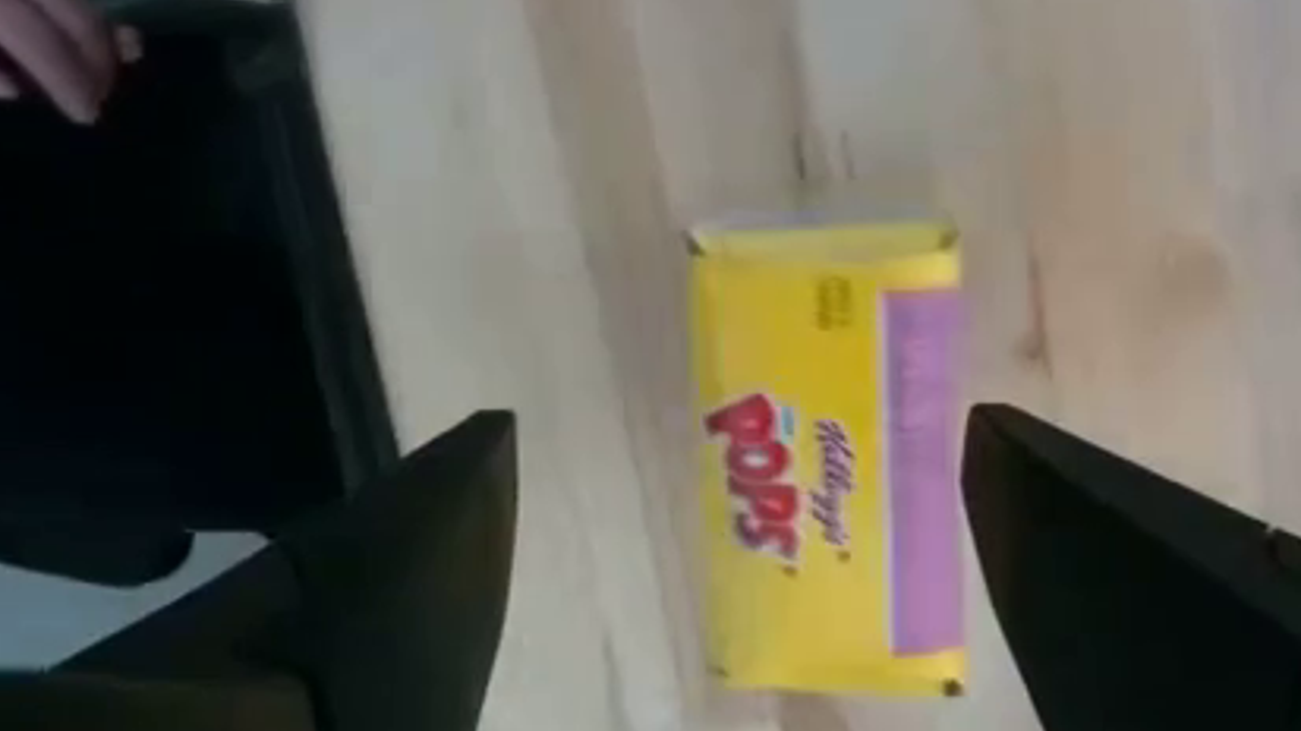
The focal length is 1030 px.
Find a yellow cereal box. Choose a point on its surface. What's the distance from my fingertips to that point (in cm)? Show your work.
Where the fingertips would meet: at (769, 467), depth ≈ 10.9 cm
Yellow cereal box: at (823, 294), depth ≈ 14.2 cm
Forward = object depth - fingertip depth = 14.2 - 10.9 = 3.3 cm
Right of the fingertips ≈ 1.1 cm
Down from the fingertips ≈ -1.8 cm
Total distance = sqrt(forward^2 + right^2 + down^2) = sqrt(3.3^2 + 1.1^2 + (-1.8)^2) = 3.9 cm
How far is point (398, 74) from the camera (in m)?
0.286
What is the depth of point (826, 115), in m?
0.261
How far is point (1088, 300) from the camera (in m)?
0.253
